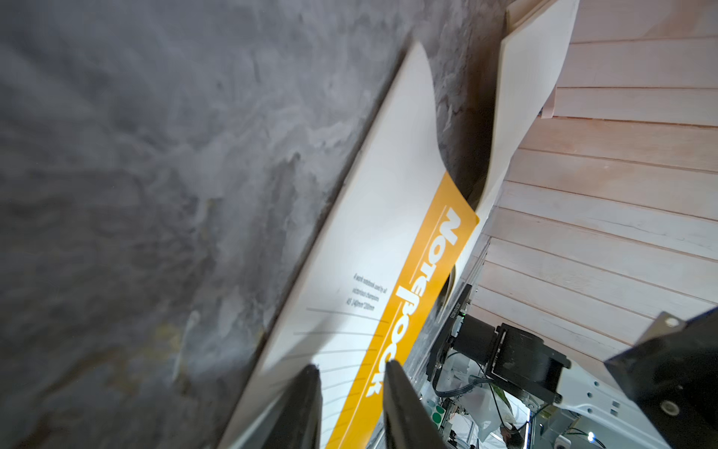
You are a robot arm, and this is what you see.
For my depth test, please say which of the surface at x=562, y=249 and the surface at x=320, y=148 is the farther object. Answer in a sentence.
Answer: The surface at x=562, y=249 sits farther back.
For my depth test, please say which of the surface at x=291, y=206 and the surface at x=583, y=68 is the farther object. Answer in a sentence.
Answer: The surface at x=583, y=68 sits farther back.
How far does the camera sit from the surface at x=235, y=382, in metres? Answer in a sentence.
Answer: The depth is 0.07 meters.
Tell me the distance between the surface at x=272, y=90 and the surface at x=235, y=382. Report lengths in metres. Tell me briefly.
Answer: roughly 0.07 meters
